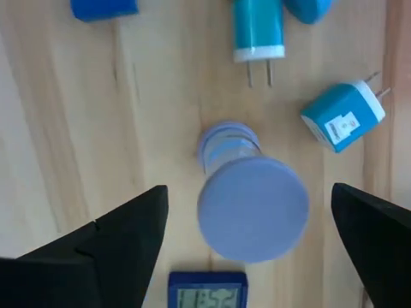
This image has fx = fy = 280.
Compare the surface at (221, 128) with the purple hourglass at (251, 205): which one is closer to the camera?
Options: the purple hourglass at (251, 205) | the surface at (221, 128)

the purple hourglass at (251, 205)

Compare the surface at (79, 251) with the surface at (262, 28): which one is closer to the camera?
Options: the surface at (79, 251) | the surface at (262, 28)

the surface at (79, 251)

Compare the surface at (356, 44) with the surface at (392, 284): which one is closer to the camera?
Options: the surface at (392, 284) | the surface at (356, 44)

the surface at (392, 284)

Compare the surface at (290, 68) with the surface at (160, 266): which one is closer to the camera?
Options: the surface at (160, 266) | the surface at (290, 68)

the surface at (290, 68)

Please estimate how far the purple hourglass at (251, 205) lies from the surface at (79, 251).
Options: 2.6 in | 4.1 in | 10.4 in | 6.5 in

2.6 in

